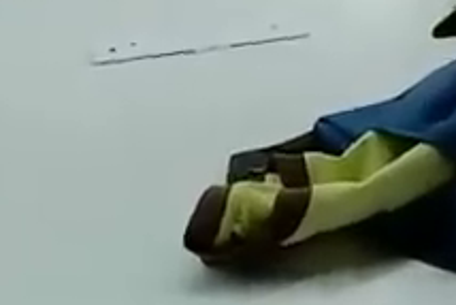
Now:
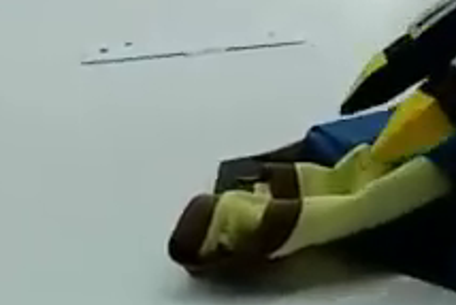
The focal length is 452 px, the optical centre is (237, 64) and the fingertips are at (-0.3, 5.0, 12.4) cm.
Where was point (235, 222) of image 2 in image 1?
[247, 212]
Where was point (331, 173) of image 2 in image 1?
[339, 162]
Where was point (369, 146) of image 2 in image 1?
[376, 134]
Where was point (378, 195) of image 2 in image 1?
[385, 182]
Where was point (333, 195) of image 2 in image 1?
[341, 182]
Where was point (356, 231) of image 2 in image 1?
[366, 217]
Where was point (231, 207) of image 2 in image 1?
[243, 198]
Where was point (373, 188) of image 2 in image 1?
[380, 175]
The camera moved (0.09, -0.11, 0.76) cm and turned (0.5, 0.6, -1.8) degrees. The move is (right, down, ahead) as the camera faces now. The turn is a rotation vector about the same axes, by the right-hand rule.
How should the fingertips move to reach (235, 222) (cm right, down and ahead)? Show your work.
Match in image 1: (247, 212)
Lens distortion: small
Without the rotation = (247, 212) rotated by (-0.5, -0.6, 1.8) degrees = (238, 217)
Parallax in y = 217 - 222 = -5 px, too small to triangulate
Depth by eye: about 23.3 cm
Right of the camera: about -0.1 cm
Down from the camera: about 8.5 cm
Offset = (right, down, depth) - fingertips = (-0.1, 8.5, 23.3) - (-0.3, 5.0, 12.4) = (0.2, 3.5, 10.9) cm
Is that point where the fingertips would close? no
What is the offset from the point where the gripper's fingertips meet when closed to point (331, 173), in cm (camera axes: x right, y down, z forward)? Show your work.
Match in image 1: (339, 162)
Lens distortion: small
Without the rotation = (339, 162) rotated by (-0.5, -0.6, 1.8) degrees = (331, 169)
Parallax in y = 169 - 173 = -4 px, too small to triangulate
Depth by eye: about 27.2 cm
Right of the camera: about 5.8 cm
Down from the camera: about 6.8 cm
Offset = (right, down, depth) - fingertips = (5.8, 6.8, 27.2) - (-0.3, 5.0, 12.4) = (6.1, 1.8, 14.8) cm
Is that point where the fingertips would close? no
